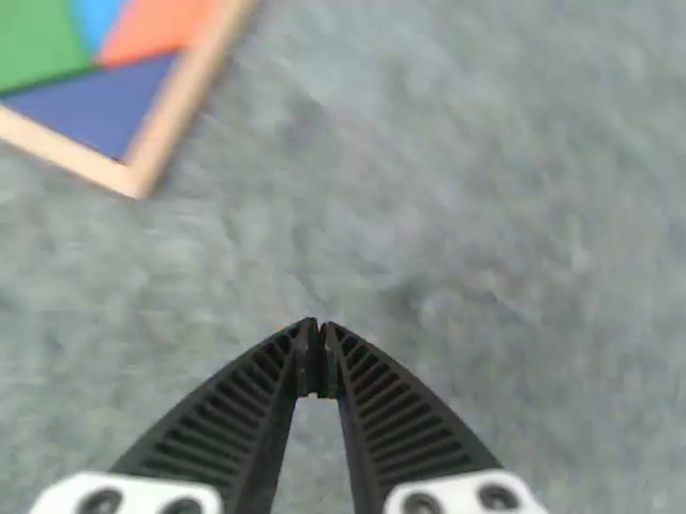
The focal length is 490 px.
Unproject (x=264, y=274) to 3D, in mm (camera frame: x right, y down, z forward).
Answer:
(-30, 9, 197)

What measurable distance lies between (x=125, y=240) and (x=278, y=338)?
0.10 metres

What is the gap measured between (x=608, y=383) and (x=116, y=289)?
215mm

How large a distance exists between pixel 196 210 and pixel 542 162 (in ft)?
0.49

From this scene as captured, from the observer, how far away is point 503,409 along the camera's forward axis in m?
0.21

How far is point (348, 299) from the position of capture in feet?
0.66

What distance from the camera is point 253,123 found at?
19.4 cm

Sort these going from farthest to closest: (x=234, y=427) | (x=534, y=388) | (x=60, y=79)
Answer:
(x=534, y=388)
(x=60, y=79)
(x=234, y=427)

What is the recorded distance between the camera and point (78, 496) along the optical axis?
0.07 metres

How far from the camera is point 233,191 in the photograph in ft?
0.64

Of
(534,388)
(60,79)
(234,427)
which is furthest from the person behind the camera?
(534,388)

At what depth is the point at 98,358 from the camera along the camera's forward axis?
18.7cm

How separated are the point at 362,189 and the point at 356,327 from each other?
2.27 inches

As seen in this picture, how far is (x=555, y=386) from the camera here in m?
0.22

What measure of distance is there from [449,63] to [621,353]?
5.95 inches

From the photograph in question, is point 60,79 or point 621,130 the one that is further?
point 621,130

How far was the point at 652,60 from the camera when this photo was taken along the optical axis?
22.4 cm

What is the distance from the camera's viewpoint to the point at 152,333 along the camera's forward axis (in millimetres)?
190

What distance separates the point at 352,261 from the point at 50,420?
0.428 feet

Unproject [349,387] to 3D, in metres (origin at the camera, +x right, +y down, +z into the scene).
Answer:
(0.003, 0.029, 0.103)

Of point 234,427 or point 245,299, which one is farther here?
point 245,299

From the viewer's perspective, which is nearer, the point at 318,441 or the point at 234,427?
the point at 234,427

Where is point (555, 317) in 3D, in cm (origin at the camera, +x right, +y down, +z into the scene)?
(9.7, 2.9, 21.7)
